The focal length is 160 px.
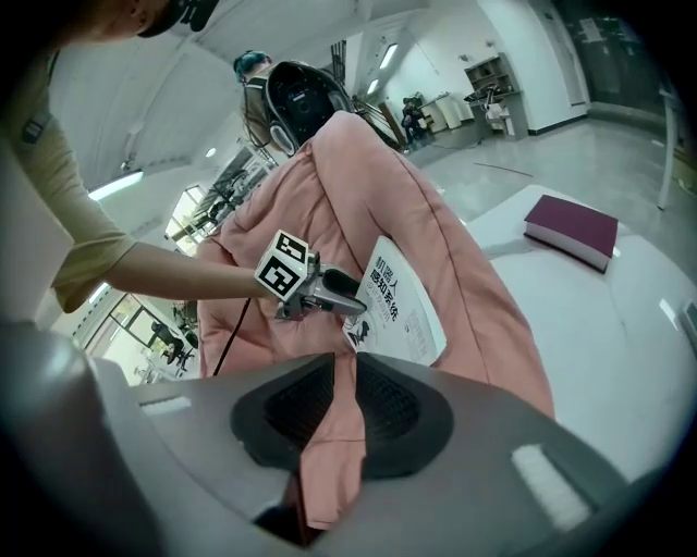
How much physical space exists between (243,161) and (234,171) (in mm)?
235

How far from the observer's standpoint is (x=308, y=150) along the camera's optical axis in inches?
12.91

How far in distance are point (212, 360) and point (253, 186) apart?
266.3 centimetres

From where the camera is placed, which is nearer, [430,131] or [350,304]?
[350,304]

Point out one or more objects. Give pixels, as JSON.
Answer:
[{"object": "book", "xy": [405, 305]}, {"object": "pink fabric", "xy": [333, 467]}]

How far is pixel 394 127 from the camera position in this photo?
3029 mm

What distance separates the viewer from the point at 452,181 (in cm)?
147.5

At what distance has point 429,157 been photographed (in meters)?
2.178

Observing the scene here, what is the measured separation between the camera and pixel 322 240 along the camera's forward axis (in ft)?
1.180

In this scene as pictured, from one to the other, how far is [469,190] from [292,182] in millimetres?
1637

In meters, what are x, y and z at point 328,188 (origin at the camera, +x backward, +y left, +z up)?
(-0.316, 0.035, 0.174)

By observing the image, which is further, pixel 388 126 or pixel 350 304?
pixel 388 126

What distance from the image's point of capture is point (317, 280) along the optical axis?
295 millimetres

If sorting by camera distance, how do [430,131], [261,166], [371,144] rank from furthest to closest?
1. [430,131]
2. [261,166]
3. [371,144]

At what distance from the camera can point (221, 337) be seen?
37.0 cm

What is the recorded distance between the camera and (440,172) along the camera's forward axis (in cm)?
177.6

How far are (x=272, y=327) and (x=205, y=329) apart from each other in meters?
0.197

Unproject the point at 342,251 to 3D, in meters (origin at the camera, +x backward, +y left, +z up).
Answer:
(-0.350, 0.006, 0.046)
